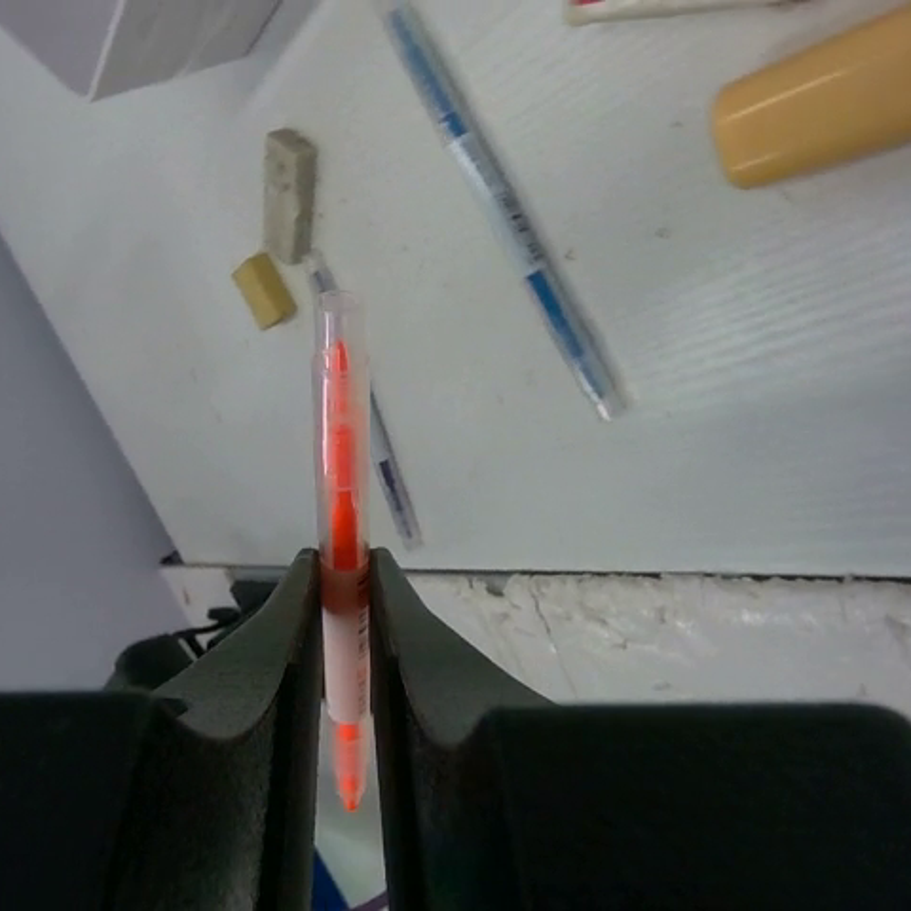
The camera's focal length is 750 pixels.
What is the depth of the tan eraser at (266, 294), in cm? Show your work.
Physical size ≈ 3.4 cm
Edge pixels: (247, 258), (281, 321)
Apparent size = √((281 − 247)² + (321 − 258)²) = 72 px
Distance = focal length × physical size / apparent size = 750 × 3.4 / 72 = 35.4 cm
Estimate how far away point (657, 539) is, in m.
0.26
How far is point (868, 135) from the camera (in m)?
0.14
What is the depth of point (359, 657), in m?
0.15
